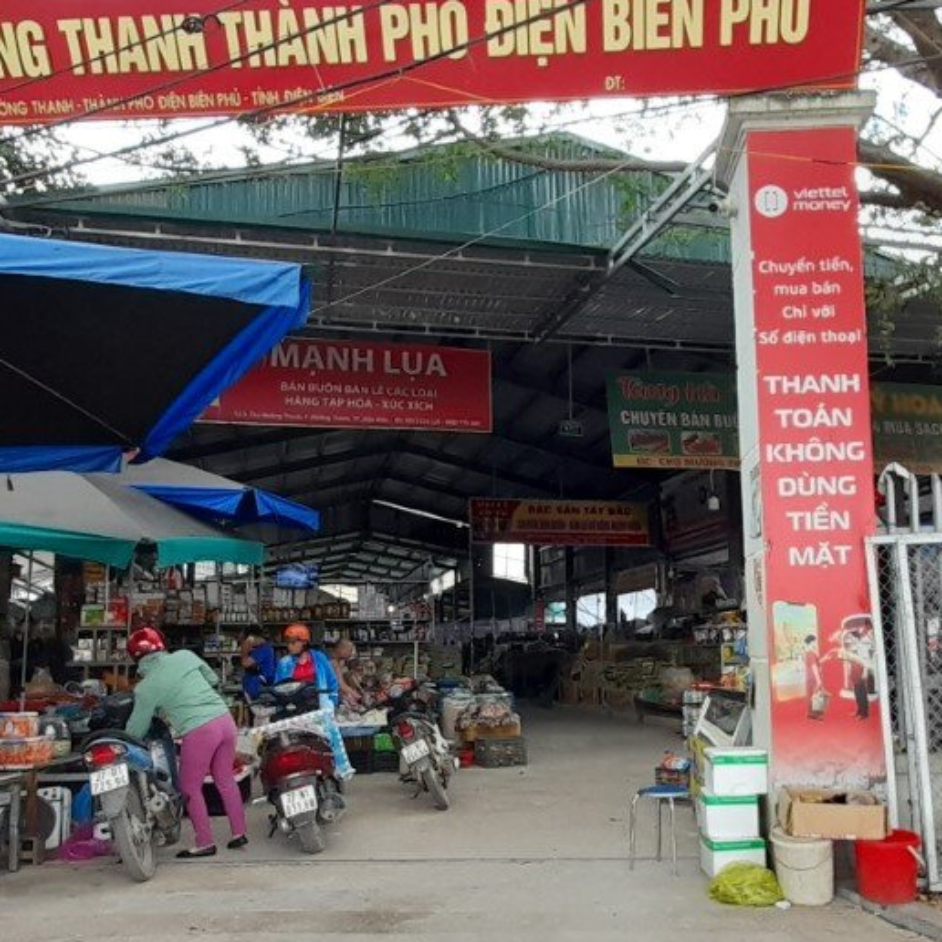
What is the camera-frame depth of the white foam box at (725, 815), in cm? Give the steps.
Edges: (696, 818), (760, 818)
Physical span across the line of sight: about 34.5 cm
Apparent span = 760 - 696 = 64 px
Focal length: about 1040 px
Depth = focal length * physical span / apparent span = 1040 * 34.5 / 64 = 560.6 cm
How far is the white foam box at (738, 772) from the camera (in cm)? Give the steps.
Edges: (701, 771), (767, 771)
Physical span across the line of sight: about 36.5 cm
Apparent span = 767 - 701 = 66 px
Depth = focal length * physical span / apparent span = 1040 * 36.5 / 66 = 575.2 cm
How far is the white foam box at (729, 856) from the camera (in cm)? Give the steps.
Edges: (699, 859), (766, 858)
Physical span across the line of sight: about 36.1 cm
Apparent span = sqrt((766 - 699)^2 + (859 - 858)^2) = 67 px
Depth = focal length * physical span / apparent span = 1040 * 36.1 / 67 = 560.4 cm
